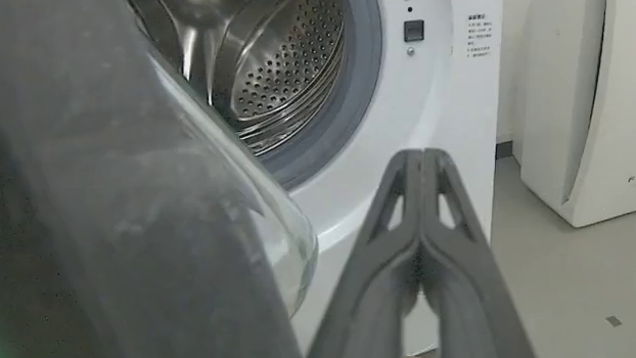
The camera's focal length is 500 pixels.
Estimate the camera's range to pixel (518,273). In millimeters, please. 863 mm
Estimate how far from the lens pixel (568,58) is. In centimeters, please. 80.9 cm
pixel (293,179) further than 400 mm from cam yep
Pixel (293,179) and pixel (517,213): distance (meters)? 0.639 m
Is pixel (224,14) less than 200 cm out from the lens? yep
